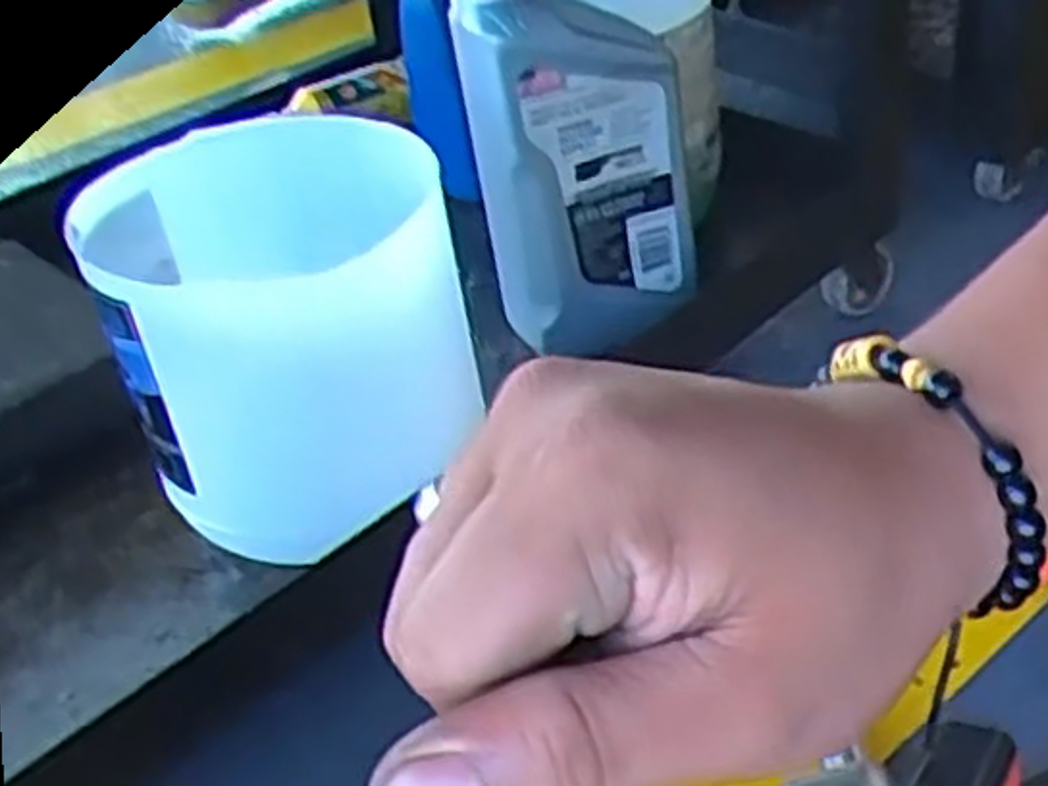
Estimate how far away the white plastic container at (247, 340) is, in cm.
62.5
